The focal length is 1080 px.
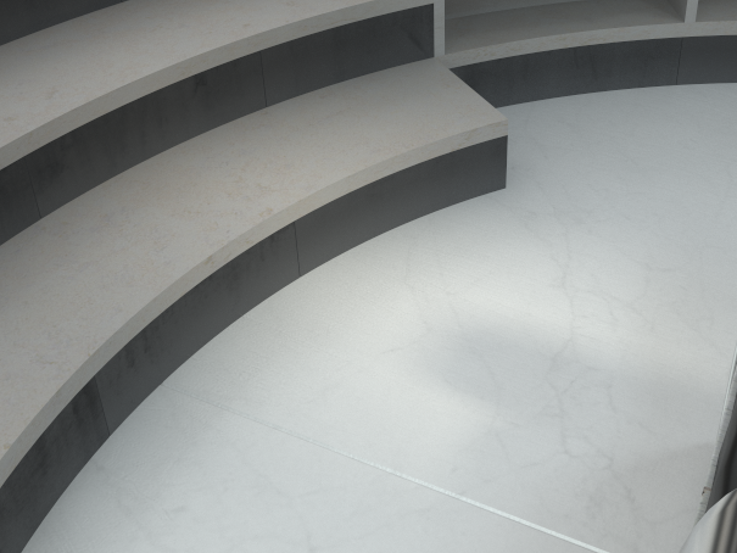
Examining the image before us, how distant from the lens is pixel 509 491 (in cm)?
168

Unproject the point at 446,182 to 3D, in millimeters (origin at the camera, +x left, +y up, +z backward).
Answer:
(-167, 202, -2297)

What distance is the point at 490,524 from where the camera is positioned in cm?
163

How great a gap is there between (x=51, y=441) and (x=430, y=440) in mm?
590

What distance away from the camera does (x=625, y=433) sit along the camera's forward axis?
1.77 metres

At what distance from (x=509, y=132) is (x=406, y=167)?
479 mm

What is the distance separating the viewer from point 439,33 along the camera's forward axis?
8.25 feet

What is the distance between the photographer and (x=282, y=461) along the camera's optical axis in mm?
1760

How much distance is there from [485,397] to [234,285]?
0.51 metres

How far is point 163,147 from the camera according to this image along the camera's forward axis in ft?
7.31

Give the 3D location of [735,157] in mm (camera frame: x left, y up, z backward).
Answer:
(-851, 276, -2455)

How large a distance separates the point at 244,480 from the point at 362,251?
0.64m

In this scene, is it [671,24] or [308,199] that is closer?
[308,199]

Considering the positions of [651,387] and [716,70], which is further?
[716,70]

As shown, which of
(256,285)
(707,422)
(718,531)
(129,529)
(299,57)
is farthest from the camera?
(299,57)

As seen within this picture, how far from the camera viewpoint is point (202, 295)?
195 cm

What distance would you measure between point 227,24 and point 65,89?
39 cm

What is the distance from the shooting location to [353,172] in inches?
84.1

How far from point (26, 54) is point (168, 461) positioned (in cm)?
95

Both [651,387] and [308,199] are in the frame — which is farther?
[308,199]

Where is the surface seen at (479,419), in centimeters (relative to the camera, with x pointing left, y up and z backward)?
(-19, -24, -181)

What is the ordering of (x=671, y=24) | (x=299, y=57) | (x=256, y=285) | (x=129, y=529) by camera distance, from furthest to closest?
(x=671, y=24)
(x=299, y=57)
(x=256, y=285)
(x=129, y=529)

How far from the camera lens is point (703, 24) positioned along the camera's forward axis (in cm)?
266
